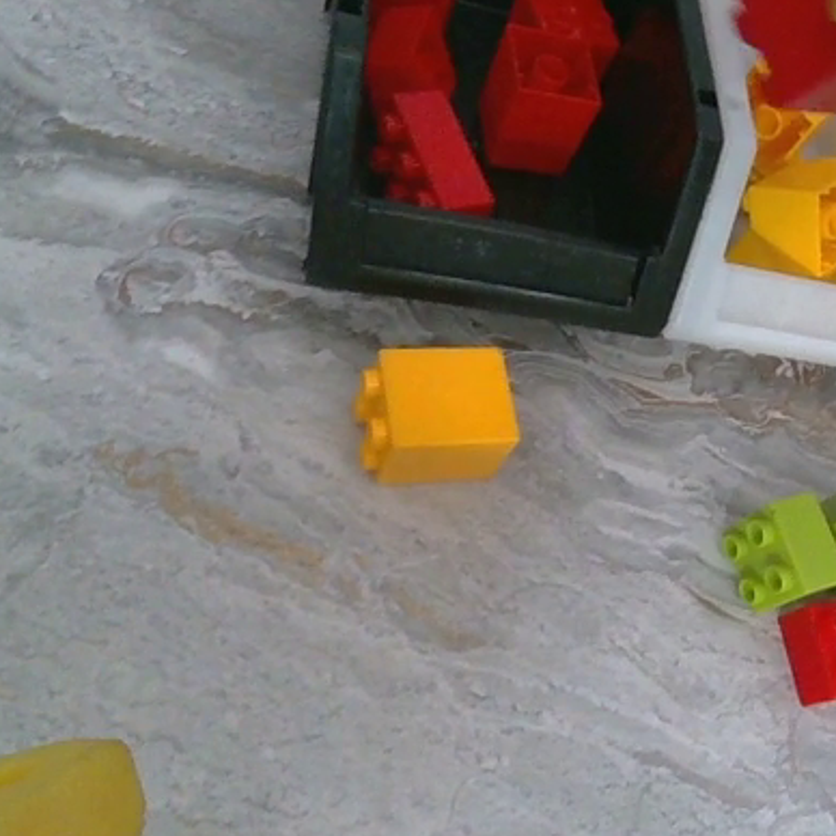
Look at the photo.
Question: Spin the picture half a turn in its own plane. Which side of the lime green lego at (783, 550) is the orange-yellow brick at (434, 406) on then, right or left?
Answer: right

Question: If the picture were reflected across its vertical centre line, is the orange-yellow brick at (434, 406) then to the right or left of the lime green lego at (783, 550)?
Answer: right

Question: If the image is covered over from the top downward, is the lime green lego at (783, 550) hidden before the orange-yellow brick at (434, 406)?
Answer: no

